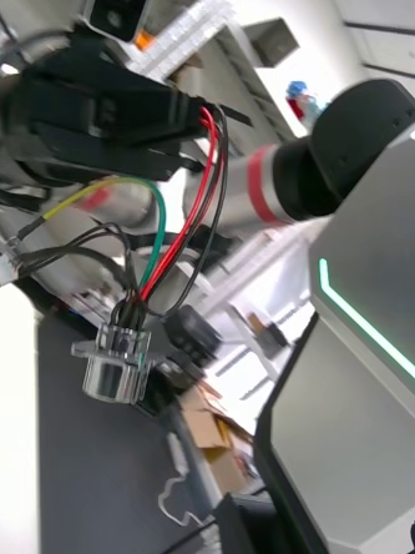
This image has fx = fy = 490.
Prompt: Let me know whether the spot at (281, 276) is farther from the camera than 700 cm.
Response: No

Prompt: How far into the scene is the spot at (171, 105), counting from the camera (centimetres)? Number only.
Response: 28.8

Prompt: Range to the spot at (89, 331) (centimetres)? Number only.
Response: 321.8

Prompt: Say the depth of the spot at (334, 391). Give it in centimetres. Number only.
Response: 30.8

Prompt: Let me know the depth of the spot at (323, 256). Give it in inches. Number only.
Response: 13.9

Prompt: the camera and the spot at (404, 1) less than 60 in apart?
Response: No

